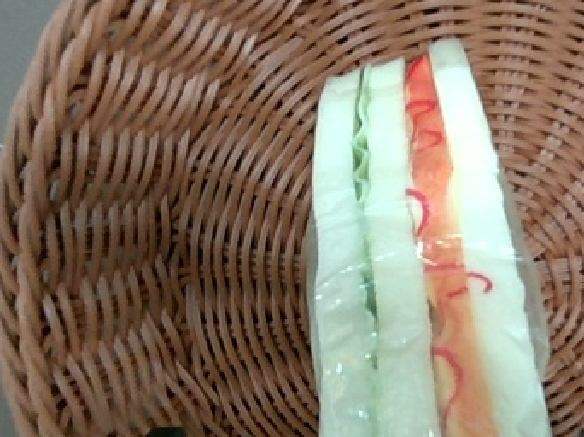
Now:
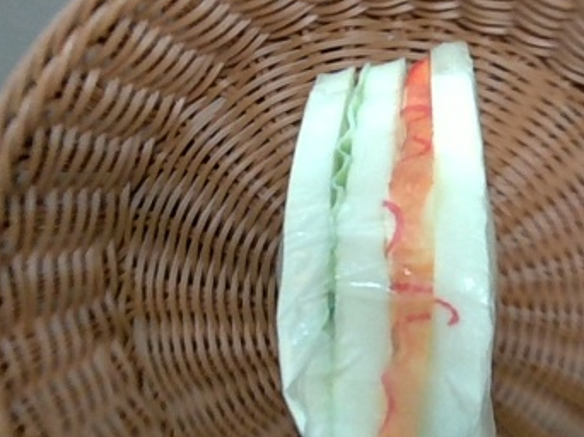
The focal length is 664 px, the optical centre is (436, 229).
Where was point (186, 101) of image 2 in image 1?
[258, 38]
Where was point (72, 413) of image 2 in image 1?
[117, 389]
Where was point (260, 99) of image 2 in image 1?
[341, 39]
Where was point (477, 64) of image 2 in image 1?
out of view
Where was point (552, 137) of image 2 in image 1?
out of view
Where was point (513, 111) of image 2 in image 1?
out of view
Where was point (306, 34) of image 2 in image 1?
out of view
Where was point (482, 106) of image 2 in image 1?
out of view
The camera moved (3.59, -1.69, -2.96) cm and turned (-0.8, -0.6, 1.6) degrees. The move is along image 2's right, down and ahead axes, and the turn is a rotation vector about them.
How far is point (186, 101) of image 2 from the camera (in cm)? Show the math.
Match in image 1: (258, 38)
Lens distortion: small
Corrected for the turn = (258, 38) rotated by (0.8, 0.6, -1.6) degrees = (259, 33)
Parallax in x = 259 - 186 = 73 px
Pixels from centre = 259 - 436 = -177 px
Depth = (focal length * move right - pixels from centre * move ahead) / parallax = (664 * 3.59 - (-177) * (-2.96)) / 73 = (2383.76 - 523.92) / 73 = 1859.84 / 73 = 25.5 cm
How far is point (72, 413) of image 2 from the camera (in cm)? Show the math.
Match in image 1: (117, 389)
Lens distortion: small
Corrected for the turn = (117, 389) rotated by (0.8, 0.6, -1.6) degrees = (131, 387)
Parallax in x = 131 - 72 = 59 px
Pixels from centre = 131 - 436 = -305 px
Depth = (focal length * move right - pixels from centre * move ahead) / parallax = (664 * 3.59 - (-305) * (-2.96)) / 59 = (2383.76 - 902.8) / 59 = 1480.96 / 59 = 25.1 cm
